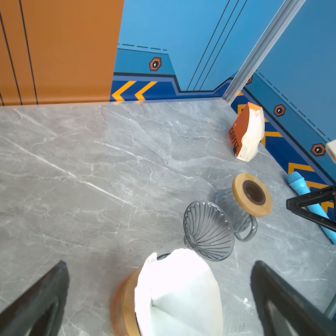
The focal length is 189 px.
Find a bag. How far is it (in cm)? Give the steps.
Position in the image: (237, 137)
Endpoints: (232, 125), (262, 138)
Apparent span = √((262 − 232)² + (138 − 125)²) = 33 px
Real span ≈ 11.1 cm
Distance = focal length × real span ÷ apparent span = 189 × 11.1 ÷ 33 = 63.6 cm
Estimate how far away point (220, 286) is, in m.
0.39
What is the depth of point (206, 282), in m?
0.23
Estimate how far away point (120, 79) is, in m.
0.58
